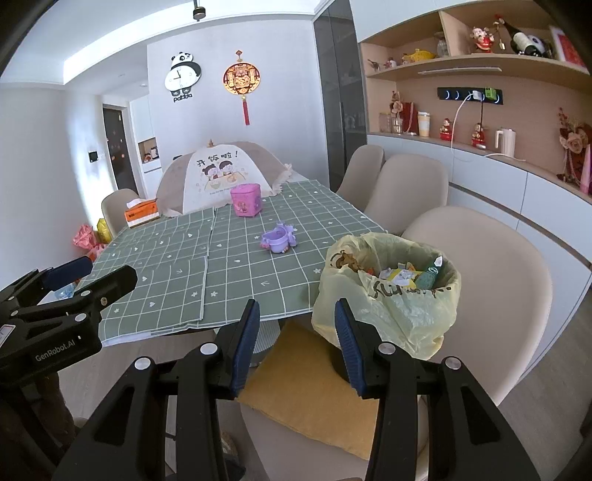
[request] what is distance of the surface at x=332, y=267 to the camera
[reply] approx. 35.7 cm
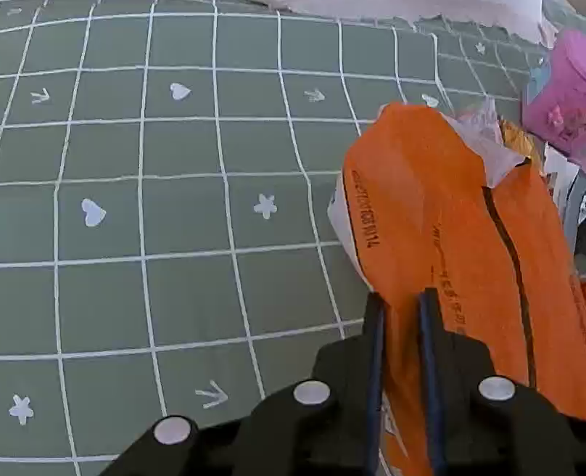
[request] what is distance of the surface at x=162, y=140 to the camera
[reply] approx. 26.6 cm
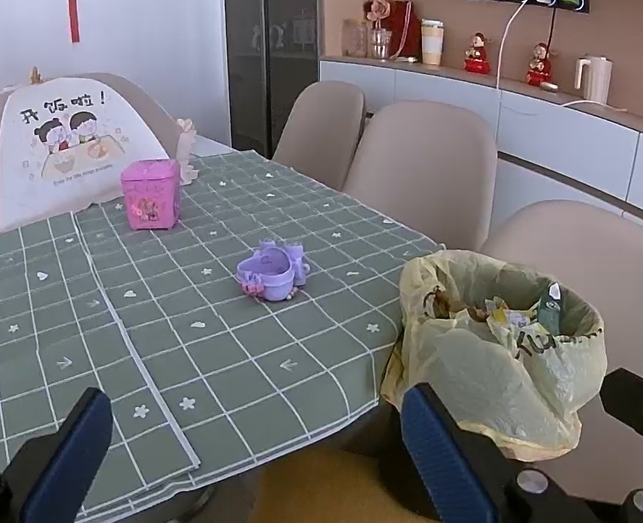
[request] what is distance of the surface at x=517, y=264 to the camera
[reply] approx. 53.4 cm
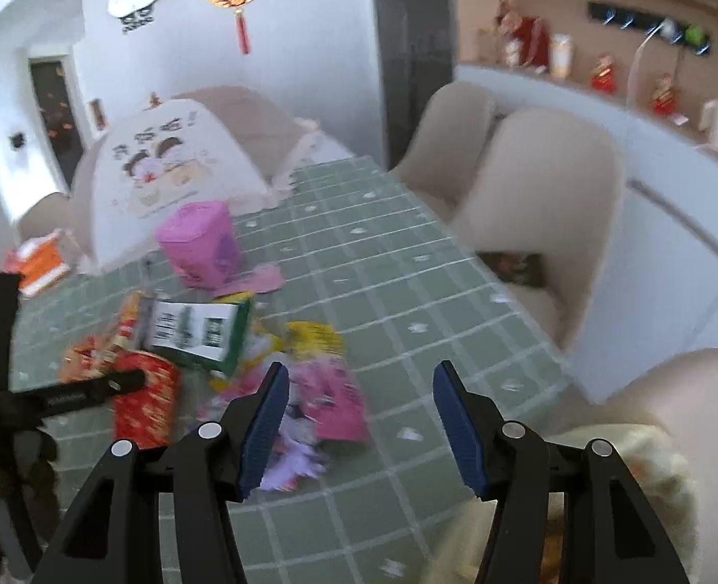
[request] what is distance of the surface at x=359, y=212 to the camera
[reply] approx. 48.0 cm
